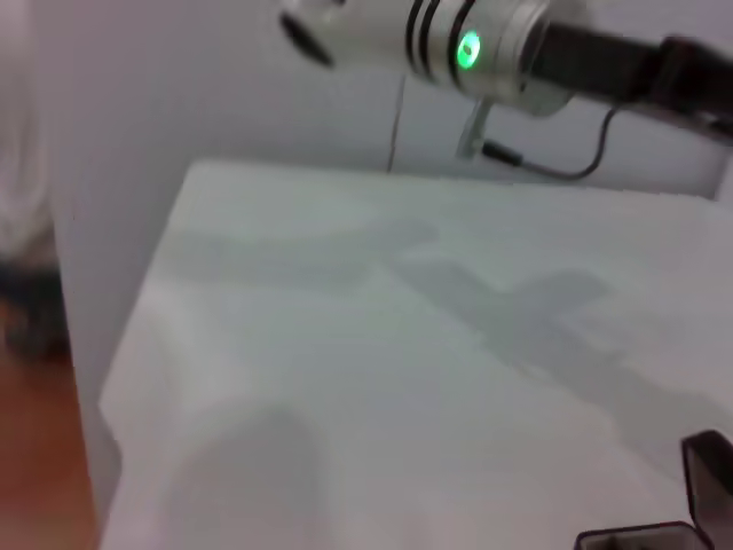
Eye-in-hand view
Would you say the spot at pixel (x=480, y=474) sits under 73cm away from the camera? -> Yes.
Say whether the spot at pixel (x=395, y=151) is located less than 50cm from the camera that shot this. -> No.
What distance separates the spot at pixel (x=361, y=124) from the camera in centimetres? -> 75cm.
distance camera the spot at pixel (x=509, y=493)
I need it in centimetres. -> 34cm.
